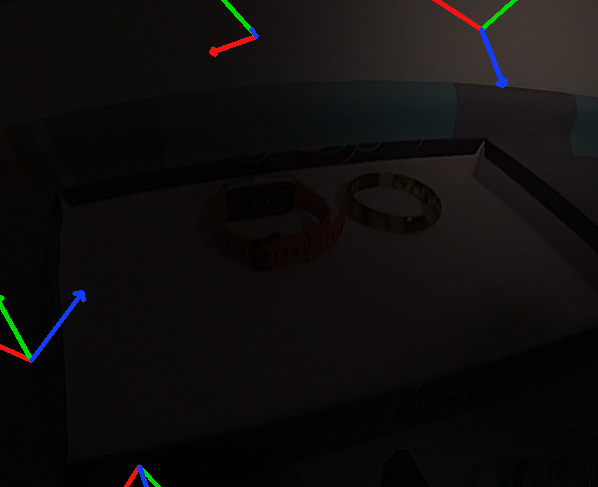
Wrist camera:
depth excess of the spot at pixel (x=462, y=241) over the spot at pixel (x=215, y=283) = 5 cm
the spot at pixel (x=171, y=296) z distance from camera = 24 cm
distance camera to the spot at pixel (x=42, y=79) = 32 cm
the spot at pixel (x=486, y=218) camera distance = 32 cm
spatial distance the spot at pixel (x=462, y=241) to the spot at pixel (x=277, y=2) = 22 cm
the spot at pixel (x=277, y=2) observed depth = 36 cm
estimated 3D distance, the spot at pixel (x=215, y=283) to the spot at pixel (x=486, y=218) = 19 cm
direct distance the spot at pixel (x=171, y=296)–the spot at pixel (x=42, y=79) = 21 cm
